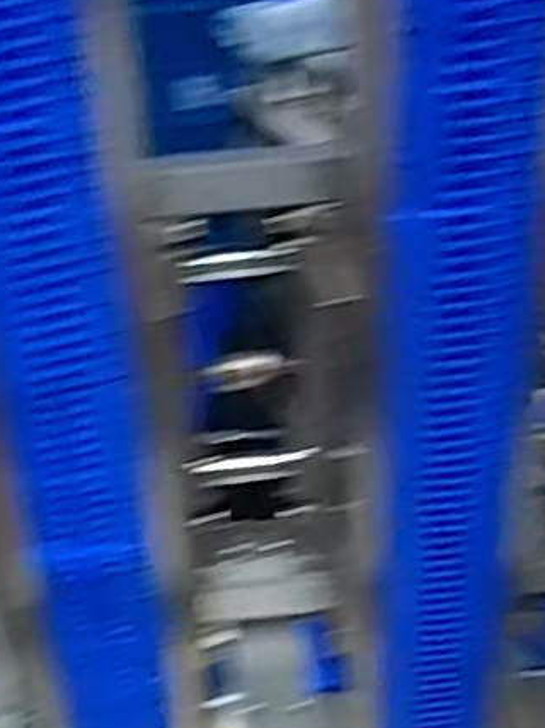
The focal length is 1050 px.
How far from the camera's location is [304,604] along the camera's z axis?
2.351 ft

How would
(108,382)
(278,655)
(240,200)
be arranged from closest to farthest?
(108,382) → (240,200) → (278,655)

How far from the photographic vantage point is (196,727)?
70.7 centimetres

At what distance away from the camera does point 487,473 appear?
1.902 ft

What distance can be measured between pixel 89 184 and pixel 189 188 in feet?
0.492

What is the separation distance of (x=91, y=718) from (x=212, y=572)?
0.509 ft

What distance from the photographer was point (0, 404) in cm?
53.0

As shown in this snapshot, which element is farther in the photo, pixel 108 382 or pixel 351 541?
pixel 351 541

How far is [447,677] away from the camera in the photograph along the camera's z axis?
2.086 ft

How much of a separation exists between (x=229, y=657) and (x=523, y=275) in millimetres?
354

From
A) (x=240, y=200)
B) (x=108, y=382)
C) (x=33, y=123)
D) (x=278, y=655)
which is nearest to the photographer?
(x=33, y=123)

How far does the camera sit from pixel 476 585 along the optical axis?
61.0 centimetres

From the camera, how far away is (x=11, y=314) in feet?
1.637

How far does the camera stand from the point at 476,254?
507 millimetres

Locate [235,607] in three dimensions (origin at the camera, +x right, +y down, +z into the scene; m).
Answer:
(-0.026, 0.173, 0.736)

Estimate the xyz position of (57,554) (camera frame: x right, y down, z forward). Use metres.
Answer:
(-0.121, 0.107, 0.576)

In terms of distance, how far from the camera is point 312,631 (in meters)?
0.710

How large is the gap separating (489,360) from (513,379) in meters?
0.021

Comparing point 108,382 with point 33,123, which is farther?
point 108,382

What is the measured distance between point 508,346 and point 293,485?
0.844 ft

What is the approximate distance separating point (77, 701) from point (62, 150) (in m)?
0.349

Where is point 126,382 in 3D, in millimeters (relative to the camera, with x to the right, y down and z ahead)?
(-72, 10, 519)

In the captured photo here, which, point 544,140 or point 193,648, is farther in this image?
point 193,648
